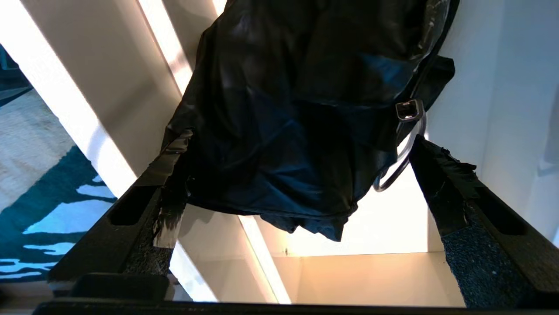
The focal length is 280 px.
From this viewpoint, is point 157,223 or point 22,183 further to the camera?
point 22,183

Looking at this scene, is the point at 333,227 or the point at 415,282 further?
the point at 415,282

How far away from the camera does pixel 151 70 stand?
0.14 meters

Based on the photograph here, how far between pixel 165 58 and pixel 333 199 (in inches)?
4.56

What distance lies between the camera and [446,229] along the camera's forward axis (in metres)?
0.10

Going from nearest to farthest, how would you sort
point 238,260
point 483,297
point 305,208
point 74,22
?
1. point 483,297
2. point 74,22
3. point 305,208
4. point 238,260

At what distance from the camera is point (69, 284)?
0.193 ft

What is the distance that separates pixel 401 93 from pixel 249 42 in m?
0.07

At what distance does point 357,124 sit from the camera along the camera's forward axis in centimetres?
12.9

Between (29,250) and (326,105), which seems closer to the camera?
(326,105)

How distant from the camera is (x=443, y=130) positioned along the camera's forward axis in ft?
0.71

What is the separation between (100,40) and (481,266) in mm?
155

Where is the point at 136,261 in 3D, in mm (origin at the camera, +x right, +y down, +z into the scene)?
(-36, 26, 70)

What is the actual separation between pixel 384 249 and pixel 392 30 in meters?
0.26

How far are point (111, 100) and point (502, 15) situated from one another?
0.22 metres

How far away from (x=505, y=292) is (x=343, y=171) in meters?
0.09

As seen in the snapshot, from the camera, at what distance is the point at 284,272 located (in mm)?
272

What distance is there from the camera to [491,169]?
21.8 cm

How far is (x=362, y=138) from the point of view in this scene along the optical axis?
0.14 m

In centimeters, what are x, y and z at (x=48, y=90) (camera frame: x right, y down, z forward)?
(-8.8, -2.6, 10.7)

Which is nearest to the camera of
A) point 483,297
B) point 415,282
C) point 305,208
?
point 483,297

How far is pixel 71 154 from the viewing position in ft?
2.26

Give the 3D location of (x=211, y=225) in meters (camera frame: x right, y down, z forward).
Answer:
(-0.043, 0.042, 0.176)
